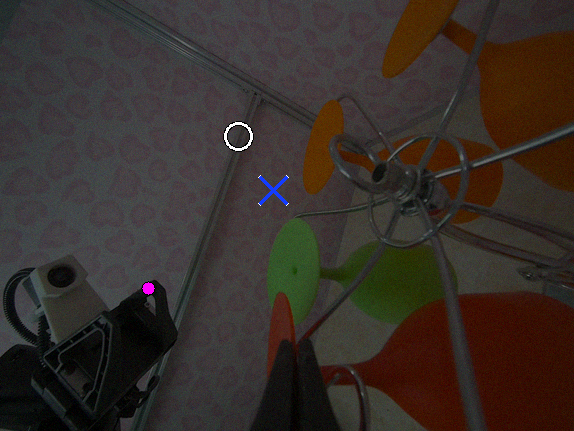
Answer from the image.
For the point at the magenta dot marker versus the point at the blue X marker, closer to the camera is the point at the magenta dot marker.
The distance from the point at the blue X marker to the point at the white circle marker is 7 inches.
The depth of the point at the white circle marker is 28 inches.
